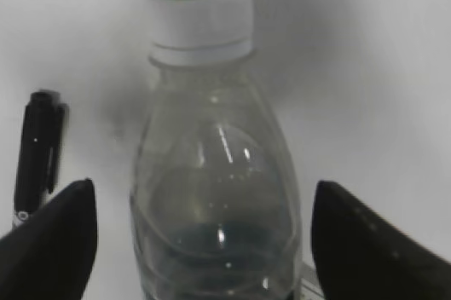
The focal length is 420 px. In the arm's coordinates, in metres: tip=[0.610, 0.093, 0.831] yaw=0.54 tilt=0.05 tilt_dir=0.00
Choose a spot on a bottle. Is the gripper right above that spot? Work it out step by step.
Bottle: at (216, 212)
Going straight down, the gripper lands at: (196, 140)
Gap right in the image: about 0.007 m
Gap up in the image: about -0.026 m
Image right, in the arm's axes = (cos(yaw), sin(yaw)) = (cos(0.54), sin(0.54)) = (0.858, 0.514)
Image up, in the arm's axes = (-sin(yaw), cos(yaw)) = (-0.514, 0.858)
Move = gap right * image right + gap up * image up = 0.007 * (0.858, 0.514) + (-0.026) * (-0.514, 0.858) = (0.019, -0.019) m
New position = tip + move = (0.610, 0.093) + (0.019, -0.019) = (0.629, 0.074) m
Length of the move = sqrt(0.019^2 + (-0.019)^2) = 0.027 m
Lined up (within 0.02 m)? 0.027 >= 0.02, so no
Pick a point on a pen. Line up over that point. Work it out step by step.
Pen: at (43, 116)
Going straight down, the gripper lands at: (196, 140)
Gap right in the image: about -0.056 m
Gap up in the image: about 0.013 m
Image right, in the arm's axes = (cos(yaw), sin(yaw)) = (cos(0.54), sin(0.54)) = (0.858, 0.514)
Image up, in the arm's axes = (-sin(yaw), cos(yaw)) = (-0.514, 0.858)
Move = gap right * image right + gap up * image up = -0.056 * (0.858, 0.514) + 0.013 * (-0.514, 0.858) = (-0.055, -0.018) m
New position = tip + move = (0.610, 0.093) + (-0.055, -0.018) = (0.555, 0.075) m
Length of the move = sqrt((-0.055)^2 + (-0.018)^2) = 0.058 m
Lined up already (within 0.02 m)? 0.058 >= 0.02, so no
